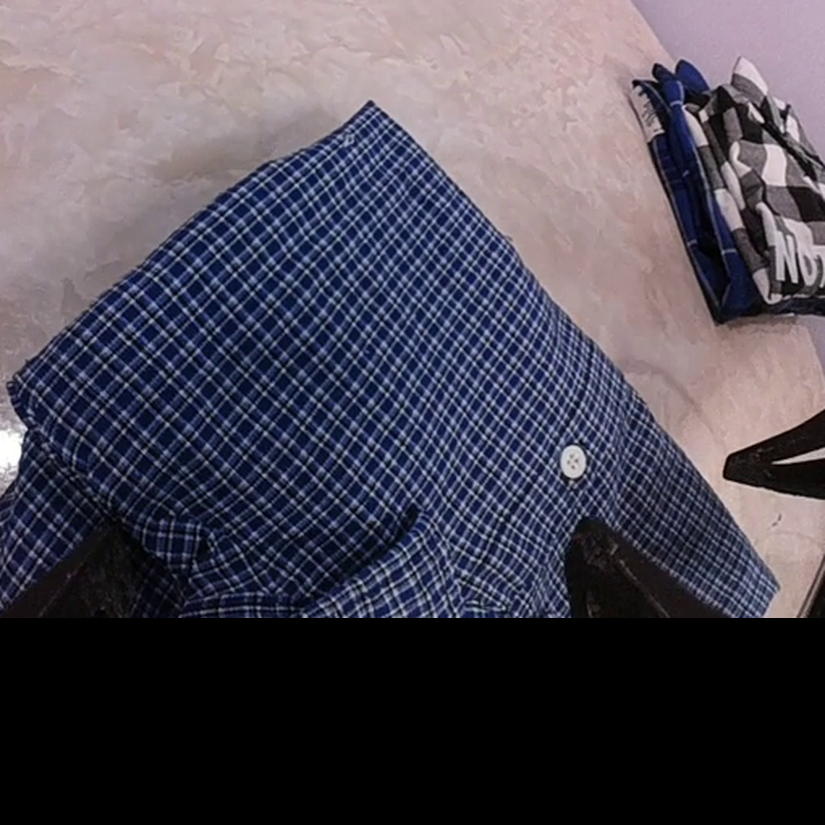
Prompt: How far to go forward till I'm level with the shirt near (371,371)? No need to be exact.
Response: ~80 mm

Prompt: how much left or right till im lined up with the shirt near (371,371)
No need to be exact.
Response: 9 mm to the right

